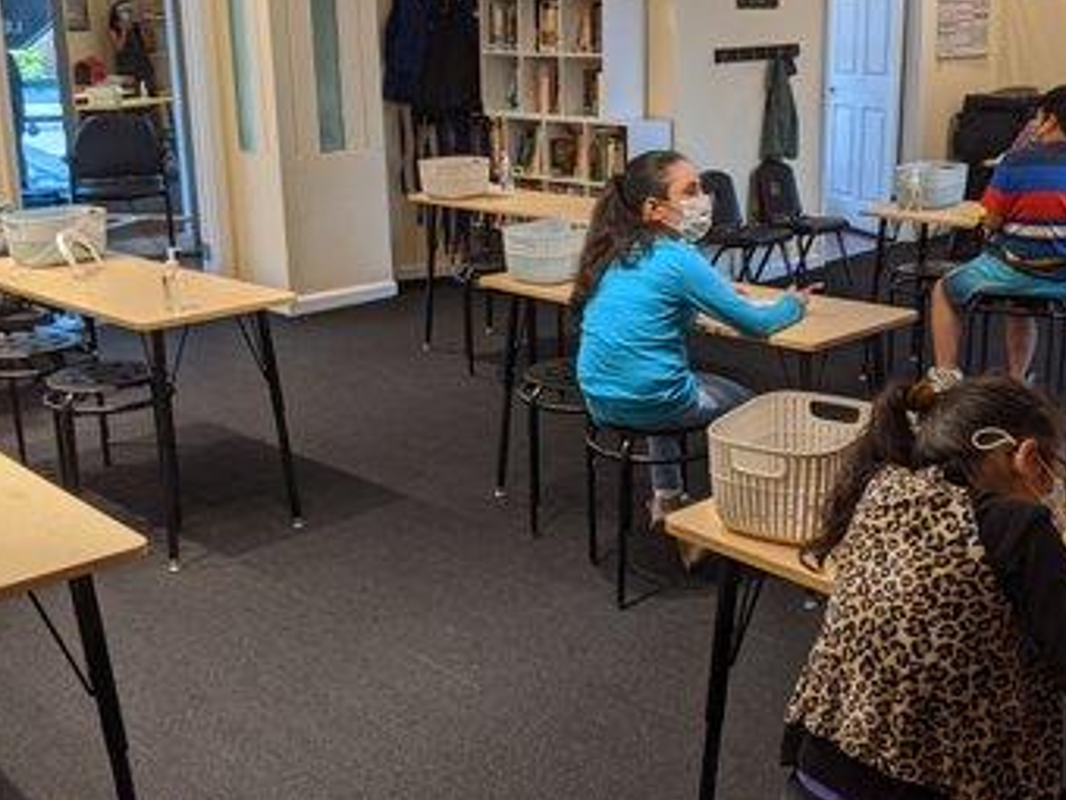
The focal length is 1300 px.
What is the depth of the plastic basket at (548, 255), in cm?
437.9
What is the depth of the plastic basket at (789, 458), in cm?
210.0
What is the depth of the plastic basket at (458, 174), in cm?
617.6
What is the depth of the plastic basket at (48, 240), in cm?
445.7
